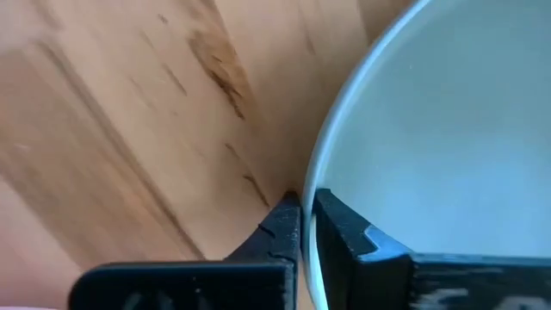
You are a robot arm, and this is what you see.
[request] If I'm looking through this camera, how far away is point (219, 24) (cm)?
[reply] Approximately 8.8 centimeters
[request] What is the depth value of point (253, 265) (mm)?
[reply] Approximately 35 millimeters
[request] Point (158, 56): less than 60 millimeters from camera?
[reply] No
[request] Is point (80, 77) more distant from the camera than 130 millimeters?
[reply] No
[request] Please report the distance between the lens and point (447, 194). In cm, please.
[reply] Approximately 11.5 centimeters
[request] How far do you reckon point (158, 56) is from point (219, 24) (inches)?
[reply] Approximately 0.9 inches
